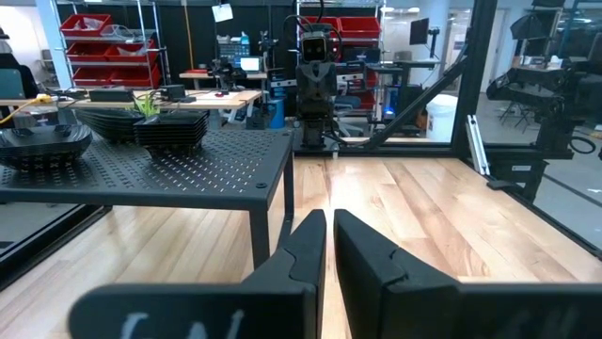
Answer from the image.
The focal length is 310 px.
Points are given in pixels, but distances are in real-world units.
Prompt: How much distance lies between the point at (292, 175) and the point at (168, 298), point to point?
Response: Approximately 17in.

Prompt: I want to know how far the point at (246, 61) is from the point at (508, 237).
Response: The distance is about 113in.

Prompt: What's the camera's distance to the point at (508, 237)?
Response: 17in.

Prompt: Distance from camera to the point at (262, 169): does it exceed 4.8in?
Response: Yes.

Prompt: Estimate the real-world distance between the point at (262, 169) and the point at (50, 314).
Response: Around 10in, point to point.

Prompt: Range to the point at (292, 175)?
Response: About 18in from the camera.

